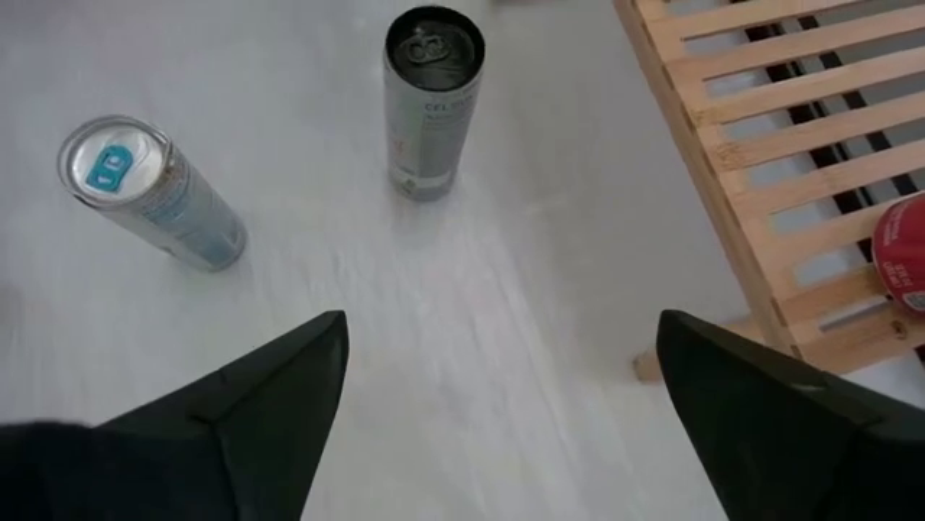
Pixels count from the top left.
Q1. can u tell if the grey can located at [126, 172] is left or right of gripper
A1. Left.

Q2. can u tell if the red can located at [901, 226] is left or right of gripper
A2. Right.

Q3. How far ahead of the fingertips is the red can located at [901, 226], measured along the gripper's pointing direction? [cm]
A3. Approximately 12.2 cm.

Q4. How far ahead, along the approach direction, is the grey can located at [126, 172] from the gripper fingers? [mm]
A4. Approximately 144 mm.

